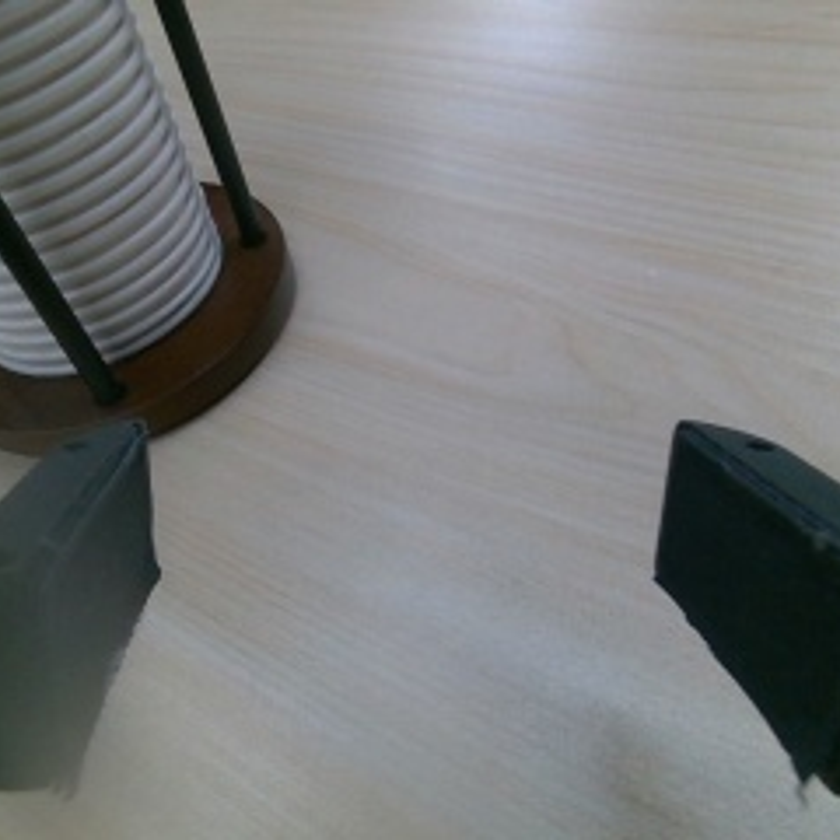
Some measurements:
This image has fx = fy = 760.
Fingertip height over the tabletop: 1.9 in.
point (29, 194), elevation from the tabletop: 2.4 in.
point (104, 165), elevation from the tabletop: 2.3 in.
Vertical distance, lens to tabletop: 5.5 in.
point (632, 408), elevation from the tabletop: 0.0 in.
